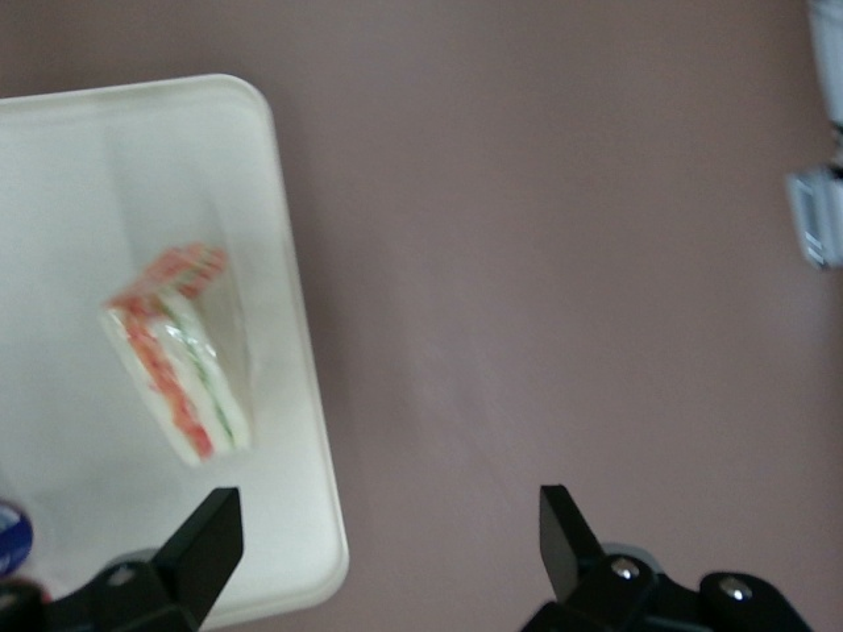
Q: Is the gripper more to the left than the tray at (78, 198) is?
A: no
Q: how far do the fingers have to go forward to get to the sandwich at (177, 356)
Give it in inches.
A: 5.2
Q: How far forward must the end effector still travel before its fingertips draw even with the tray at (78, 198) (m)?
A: 0.209
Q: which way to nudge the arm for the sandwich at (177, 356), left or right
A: left
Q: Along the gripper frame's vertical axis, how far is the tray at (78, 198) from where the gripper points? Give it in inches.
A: up by 4.3
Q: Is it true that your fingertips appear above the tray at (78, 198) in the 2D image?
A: no
